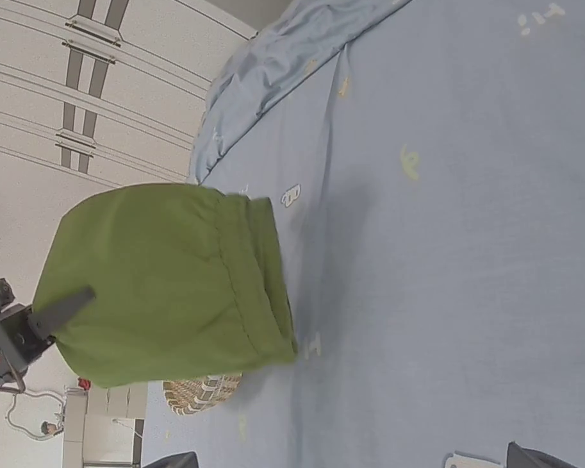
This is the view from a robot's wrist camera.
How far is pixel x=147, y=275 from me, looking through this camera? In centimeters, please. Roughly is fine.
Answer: 31 centimeters
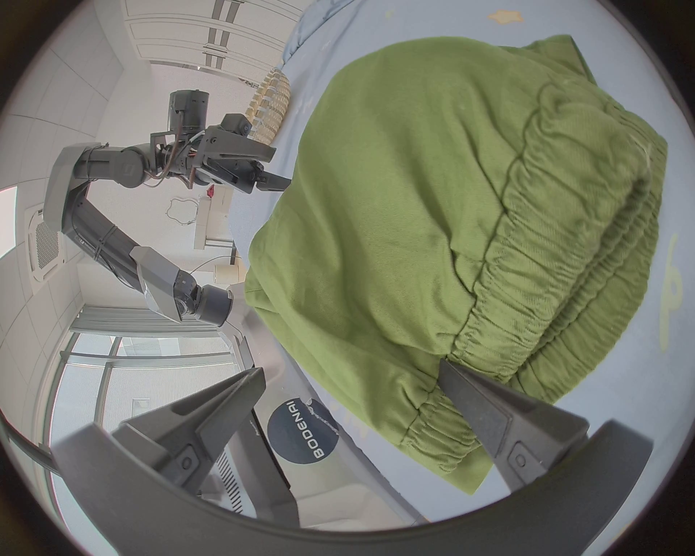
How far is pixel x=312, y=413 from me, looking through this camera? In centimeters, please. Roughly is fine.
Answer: 19 centimeters
